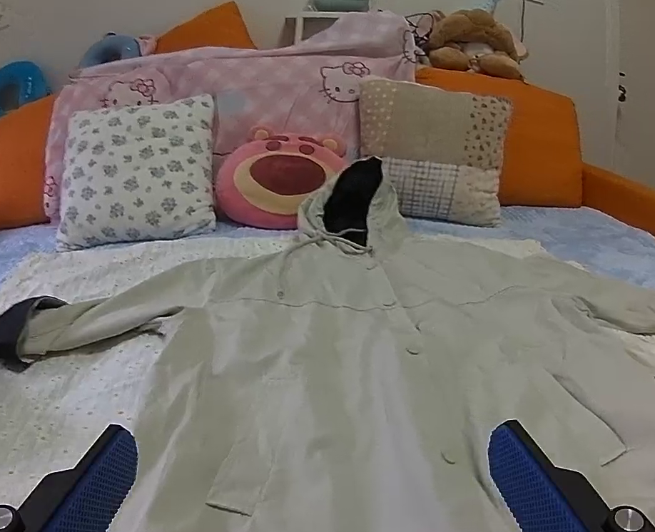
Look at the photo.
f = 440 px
the hooded coat @ column 327, row 384 distance from lens	0.44 meters
cream crocheted throw (x, y)	column 34, row 399
farther target (the spot at column 427, row 432, the spot at column 345, row 138)	The spot at column 345, row 138
